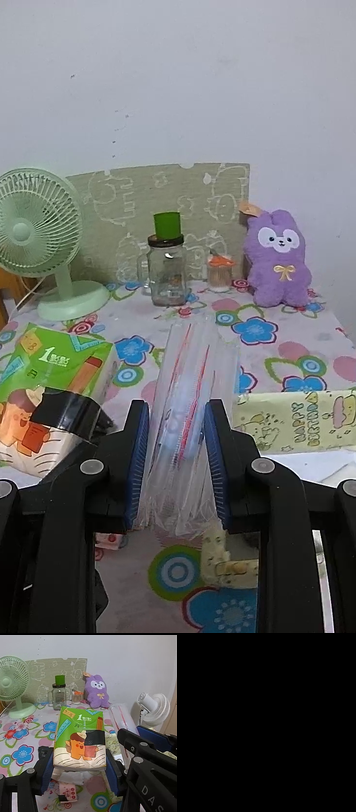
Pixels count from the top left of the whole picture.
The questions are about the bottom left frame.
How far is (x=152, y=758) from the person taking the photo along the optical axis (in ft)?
0.22

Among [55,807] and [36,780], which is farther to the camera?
[55,807]

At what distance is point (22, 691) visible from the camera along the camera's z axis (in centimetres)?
42.0

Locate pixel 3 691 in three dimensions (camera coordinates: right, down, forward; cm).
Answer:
(-36.5, -13.9, 35.4)

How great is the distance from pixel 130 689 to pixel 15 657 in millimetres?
815

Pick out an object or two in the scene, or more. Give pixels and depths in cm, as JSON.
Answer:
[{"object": "green tissue pack", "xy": [80, 739], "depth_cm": 10.9}, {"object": "bag", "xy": [121, 718], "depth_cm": 14.6}, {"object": "flowered tablecloth", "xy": [20, 739], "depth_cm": 36.2}, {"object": "toothpick jar", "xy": [77, 697], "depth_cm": 63.7}, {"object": "green desk fan", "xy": [9, 686], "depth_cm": 35.5}, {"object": "green lid", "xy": [60, 680], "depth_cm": 50.8}]

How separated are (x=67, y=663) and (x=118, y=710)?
57.5 cm

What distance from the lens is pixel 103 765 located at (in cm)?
9.9

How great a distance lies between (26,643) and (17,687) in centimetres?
31.7

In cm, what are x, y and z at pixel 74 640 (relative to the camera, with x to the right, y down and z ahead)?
(-7.3, -49.5, 51.5)

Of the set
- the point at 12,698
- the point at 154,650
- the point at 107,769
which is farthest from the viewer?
the point at 154,650

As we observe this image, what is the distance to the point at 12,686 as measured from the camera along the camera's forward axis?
36.3 cm

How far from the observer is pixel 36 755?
316mm

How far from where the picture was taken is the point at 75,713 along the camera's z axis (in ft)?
0.41

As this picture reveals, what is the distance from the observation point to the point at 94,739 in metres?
0.11

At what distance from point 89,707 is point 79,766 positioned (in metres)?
0.56

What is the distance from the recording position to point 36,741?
0.37 m

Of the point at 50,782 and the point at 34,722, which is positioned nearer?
the point at 50,782
